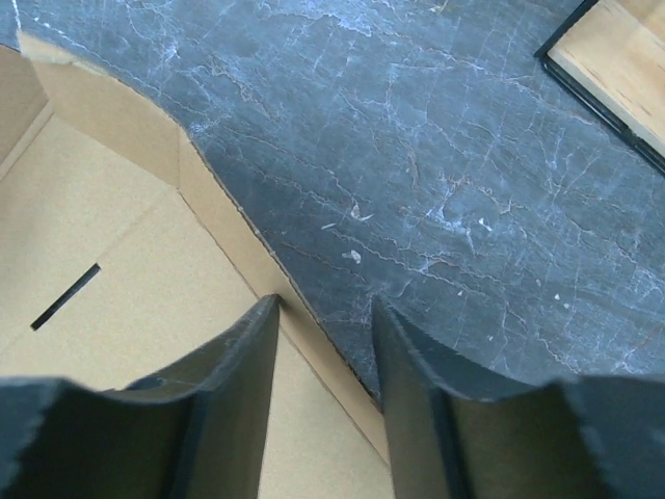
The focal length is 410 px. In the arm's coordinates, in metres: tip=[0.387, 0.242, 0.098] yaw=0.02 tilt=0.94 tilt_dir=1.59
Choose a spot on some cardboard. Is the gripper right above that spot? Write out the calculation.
Cardboard: pixel (107, 186)
Going straight down, the gripper lands at: (327, 298)
Gap right in the picture ≈ -0.119 m
Gap up in the picture ≈ 0.061 m
Picture right, in the arm's axes = (cos(yaw), sin(yaw)) = (cos(0.02), sin(0.02)) = (1.000, 0.020)
Picture up, in the arm's axes = (-sin(yaw), cos(yaw)) = (-0.020, 1.000)
Move = gap right × picture right + gap up × picture up = -0.119 × (1.000, 0.020) + 0.061 × (-0.020, 1.000) = (-0.120, 0.059) m
Goal = tip + move = (0.387, 0.242) + (-0.120, 0.059) = (0.267, 0.301) m
Length of the move = √((-0.120)² + 0.059²) = 0.134 m
Lined up (within 0.02 m)? 0.134 ≥ 0.02, so no
